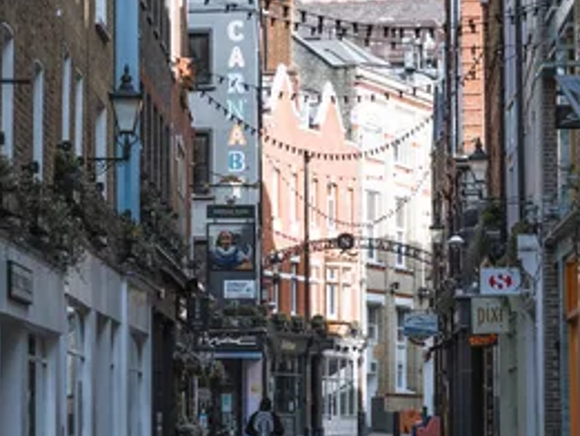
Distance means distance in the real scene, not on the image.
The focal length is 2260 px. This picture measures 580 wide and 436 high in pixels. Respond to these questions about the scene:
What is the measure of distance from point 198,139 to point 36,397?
1828 inches

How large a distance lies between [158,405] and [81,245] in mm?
14155

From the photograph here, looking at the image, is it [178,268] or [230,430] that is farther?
[230,430]

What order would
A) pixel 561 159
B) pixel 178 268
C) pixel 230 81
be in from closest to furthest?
pixel 561 159
pixel 178 268
pixel 230 81

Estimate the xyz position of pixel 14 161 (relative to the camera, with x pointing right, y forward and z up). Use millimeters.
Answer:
(-2860, 23514, 588)

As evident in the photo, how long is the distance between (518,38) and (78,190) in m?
13.8

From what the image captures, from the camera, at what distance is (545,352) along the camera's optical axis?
3478cm

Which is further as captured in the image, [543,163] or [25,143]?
[543,163]

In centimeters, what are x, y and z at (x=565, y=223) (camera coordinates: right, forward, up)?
(350, 2870, -7)

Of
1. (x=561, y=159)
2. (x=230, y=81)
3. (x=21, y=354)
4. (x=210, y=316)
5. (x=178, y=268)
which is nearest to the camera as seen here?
(x=21, y=354)

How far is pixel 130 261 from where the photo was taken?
3337cm

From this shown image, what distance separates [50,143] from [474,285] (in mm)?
17538

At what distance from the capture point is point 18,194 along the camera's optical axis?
22247mm

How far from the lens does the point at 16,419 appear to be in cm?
2369

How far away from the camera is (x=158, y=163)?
41588 mm

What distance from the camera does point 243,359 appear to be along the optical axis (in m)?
64.8

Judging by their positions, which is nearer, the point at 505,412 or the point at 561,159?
the point at 561,159

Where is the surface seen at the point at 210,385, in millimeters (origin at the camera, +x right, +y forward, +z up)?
(-2049, 57968, -4297)

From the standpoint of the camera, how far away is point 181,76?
153 ft

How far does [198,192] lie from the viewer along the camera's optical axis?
7066 cm

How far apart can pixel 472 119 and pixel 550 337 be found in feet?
93.5

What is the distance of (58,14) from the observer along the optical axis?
91.4 feet

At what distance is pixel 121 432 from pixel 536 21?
992cm
